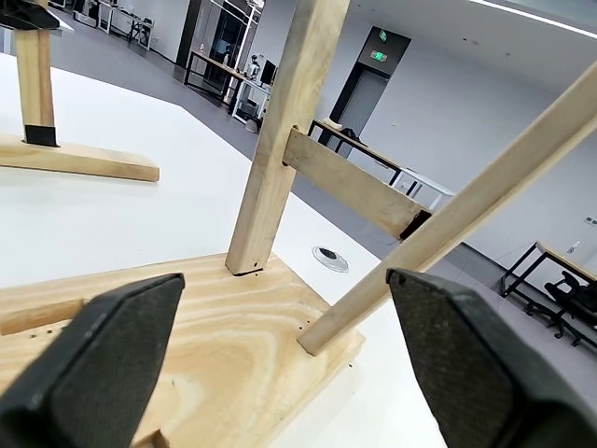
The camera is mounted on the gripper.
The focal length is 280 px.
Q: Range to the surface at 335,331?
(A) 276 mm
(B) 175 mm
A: B
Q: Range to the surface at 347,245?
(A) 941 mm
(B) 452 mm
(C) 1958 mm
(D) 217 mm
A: B
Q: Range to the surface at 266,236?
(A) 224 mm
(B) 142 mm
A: A
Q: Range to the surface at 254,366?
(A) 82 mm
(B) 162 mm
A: B
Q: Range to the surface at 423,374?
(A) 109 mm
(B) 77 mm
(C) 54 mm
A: B
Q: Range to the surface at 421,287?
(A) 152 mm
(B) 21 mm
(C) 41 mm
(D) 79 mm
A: D
